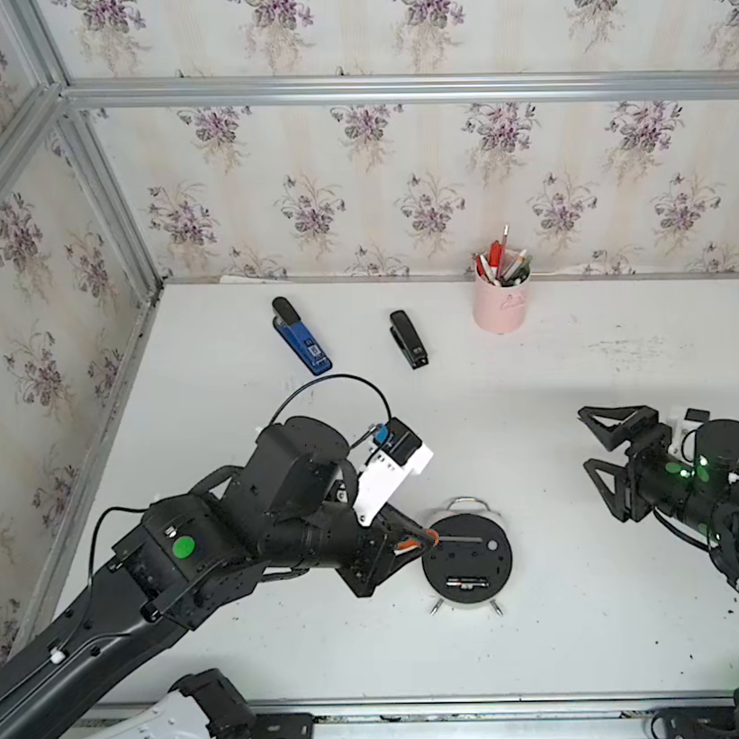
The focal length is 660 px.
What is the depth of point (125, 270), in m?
1.200
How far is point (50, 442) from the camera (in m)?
0.967
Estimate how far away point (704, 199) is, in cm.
116.1
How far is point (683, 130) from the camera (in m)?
1.056
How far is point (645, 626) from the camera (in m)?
0.843
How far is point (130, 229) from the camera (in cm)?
114.5
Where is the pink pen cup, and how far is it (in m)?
(500, 296), 1.085 m
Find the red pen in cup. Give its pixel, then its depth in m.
(496, 248), 1.091 m
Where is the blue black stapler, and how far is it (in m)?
(307, 347), 1.082 m
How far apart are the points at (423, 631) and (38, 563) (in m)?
0.561
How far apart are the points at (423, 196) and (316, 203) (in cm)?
18.8
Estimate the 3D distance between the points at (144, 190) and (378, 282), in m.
0.434
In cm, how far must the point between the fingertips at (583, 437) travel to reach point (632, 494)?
10.1
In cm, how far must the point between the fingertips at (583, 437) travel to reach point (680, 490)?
14.7
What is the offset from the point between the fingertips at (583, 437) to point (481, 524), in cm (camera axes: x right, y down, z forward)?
-11.7, 13.2, 9.7
